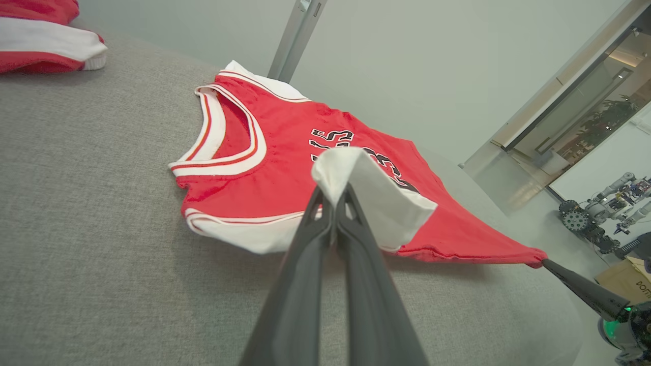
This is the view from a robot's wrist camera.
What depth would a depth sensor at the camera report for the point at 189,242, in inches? 6.9 in
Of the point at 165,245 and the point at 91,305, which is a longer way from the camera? the point at 165,245
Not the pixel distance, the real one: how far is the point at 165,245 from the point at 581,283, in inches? 16.2 in
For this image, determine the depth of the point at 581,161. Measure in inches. 125.3 in
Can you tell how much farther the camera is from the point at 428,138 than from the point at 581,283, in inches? 32.1 in
